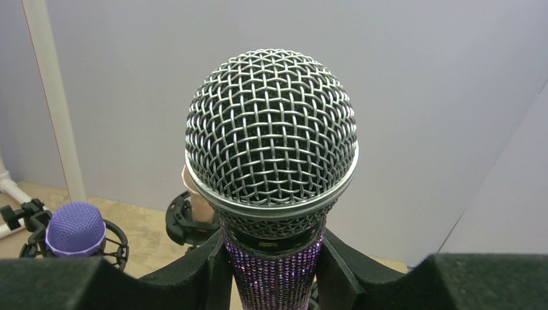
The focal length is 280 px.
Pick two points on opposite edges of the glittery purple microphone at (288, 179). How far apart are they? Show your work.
True span ≈ 4.2 cm
Opposite edges: (192, 179), (351, 179)
Span in pixels = 351 - 192 = 159 px
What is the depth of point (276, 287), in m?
0.102
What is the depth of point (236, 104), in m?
0.068
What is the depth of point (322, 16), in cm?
52.8
